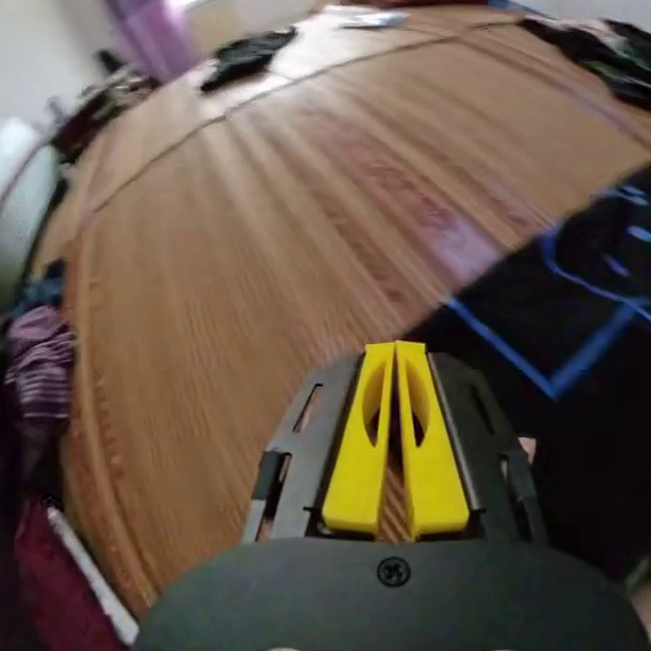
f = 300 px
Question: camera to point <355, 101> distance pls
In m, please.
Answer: approx. 0.618 metres

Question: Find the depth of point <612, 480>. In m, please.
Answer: approx. 0.189 metres

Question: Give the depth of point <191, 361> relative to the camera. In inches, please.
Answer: approx. 16.9 inches

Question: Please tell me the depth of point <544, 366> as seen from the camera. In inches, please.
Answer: approx. 10.6 inches

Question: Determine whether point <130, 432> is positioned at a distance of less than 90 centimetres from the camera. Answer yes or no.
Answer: yes

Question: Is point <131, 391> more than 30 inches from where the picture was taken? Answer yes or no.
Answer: no

